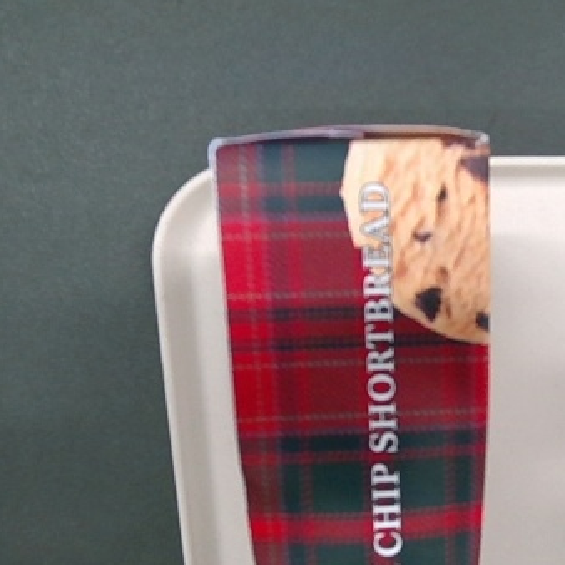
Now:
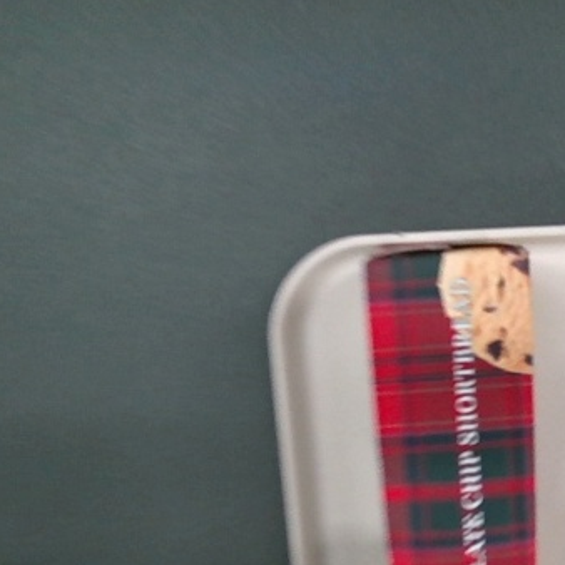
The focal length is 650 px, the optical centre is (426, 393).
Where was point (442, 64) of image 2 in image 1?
out of view
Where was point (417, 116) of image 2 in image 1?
[307, 42]
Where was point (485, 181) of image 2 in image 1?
[377, 111]
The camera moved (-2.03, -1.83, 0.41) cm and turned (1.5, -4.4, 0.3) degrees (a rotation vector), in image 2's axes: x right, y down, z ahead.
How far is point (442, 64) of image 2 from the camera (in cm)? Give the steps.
In image 1: out of view, so can't triangulate
Depth ≈ 21.3 cm
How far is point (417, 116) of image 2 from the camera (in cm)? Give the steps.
In image 1: (307, 42)
Lens distortion: small
Corrected for the turn = (307, 42) rotated by (-1.5, 4.4, -0.3) degrees = (357, 68)
Shift in x = 357 - 417 = -60 px
Pixels from centre = 357 - 426 = -69 px
Depth = (focal length · move right - pixels from centre · move ahead) / shift = (650 · (-2.03) - (-69) · 0.41) / (-60) = (-1319.5 - (-28.29)) / (-60) = -1291.21 / (-60) = 21.5 cm
